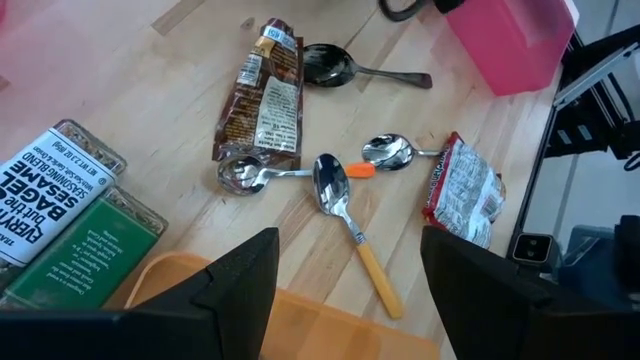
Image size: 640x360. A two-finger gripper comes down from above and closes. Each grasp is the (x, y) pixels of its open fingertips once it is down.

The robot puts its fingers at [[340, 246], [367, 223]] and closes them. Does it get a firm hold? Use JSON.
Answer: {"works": true}

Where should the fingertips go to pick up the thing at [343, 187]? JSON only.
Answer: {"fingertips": [[346, 253], [367, 230]]}

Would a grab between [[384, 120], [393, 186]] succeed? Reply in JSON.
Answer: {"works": true}

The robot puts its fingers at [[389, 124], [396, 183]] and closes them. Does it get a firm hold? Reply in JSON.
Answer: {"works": true}

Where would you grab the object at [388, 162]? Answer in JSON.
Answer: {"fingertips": [[391, 126], [392, 181]]}

